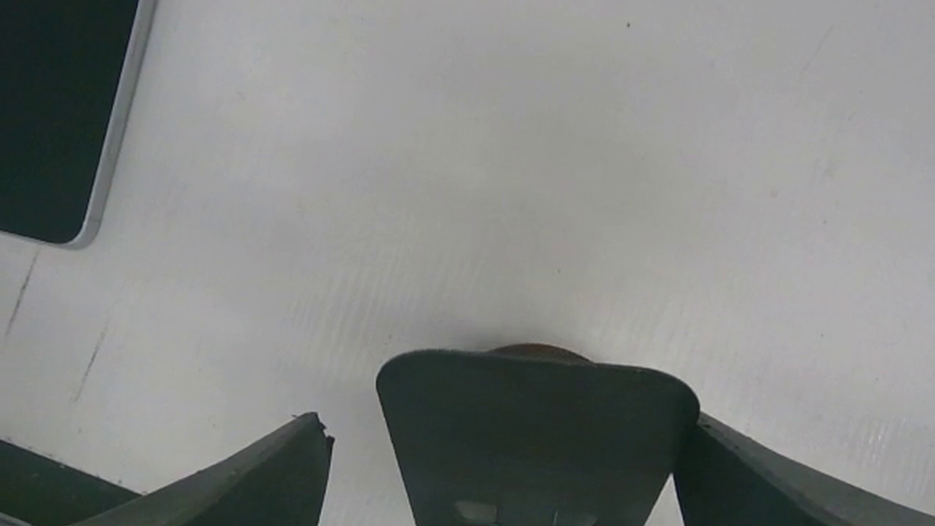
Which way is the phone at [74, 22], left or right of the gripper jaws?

left

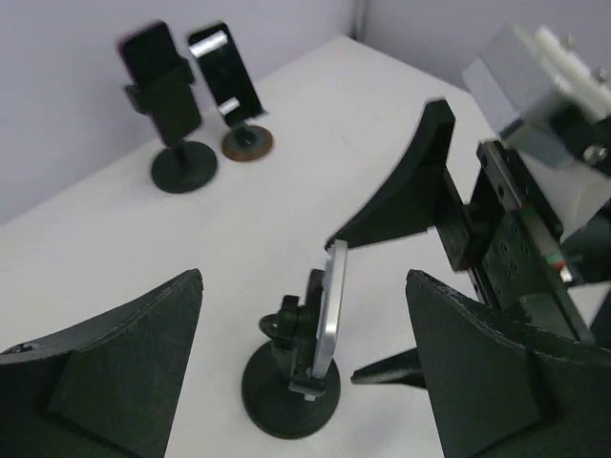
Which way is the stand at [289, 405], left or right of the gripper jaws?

left

